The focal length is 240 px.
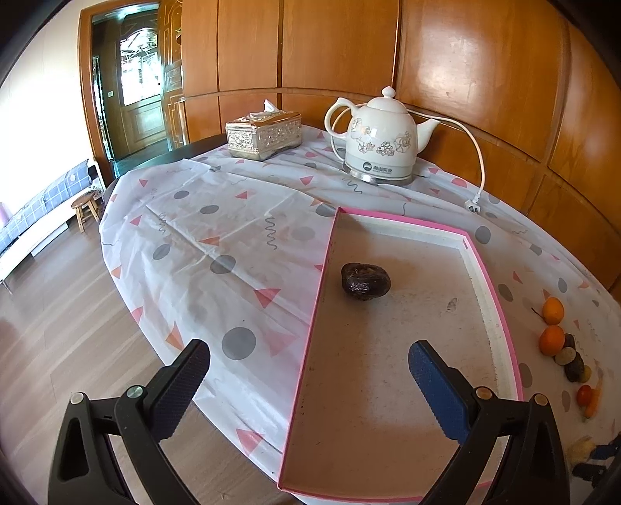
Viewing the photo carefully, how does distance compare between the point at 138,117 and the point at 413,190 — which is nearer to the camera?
the point at 413,190

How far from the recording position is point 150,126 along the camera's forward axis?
9.106 feet

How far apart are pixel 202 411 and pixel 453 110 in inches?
25.91

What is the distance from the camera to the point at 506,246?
0.299 metres

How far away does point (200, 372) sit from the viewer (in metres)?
0.094

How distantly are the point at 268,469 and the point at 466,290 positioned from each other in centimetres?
27.3

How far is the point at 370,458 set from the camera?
124 millimetres

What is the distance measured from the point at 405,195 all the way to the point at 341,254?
8.41 inches

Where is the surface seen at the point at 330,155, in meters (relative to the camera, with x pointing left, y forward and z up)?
(-0.052, 0.523, 0.275)

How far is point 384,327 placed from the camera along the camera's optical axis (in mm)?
204

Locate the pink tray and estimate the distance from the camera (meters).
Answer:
(496, 312), 0.186 meters

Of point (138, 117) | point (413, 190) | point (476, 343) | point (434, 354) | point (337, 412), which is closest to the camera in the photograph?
point (434, 354)

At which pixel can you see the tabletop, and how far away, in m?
(240,217), 0.330 m

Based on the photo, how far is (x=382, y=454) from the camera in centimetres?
12.6

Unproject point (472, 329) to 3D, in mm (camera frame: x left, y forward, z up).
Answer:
(-170, 200, -60)

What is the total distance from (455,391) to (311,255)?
22.7 cm

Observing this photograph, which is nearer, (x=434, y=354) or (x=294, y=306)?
(x=434, y=354)

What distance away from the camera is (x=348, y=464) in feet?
0.400

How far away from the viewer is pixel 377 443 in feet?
0.434
